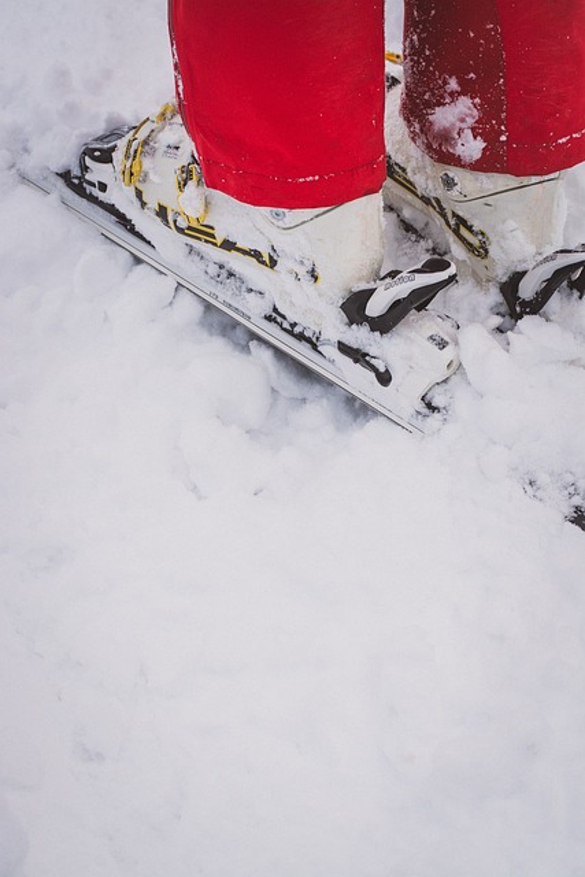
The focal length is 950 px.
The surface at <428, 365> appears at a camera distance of 863 mm.
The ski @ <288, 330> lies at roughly 924 mm from the camera.
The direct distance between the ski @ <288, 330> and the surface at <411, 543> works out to 241 mm.
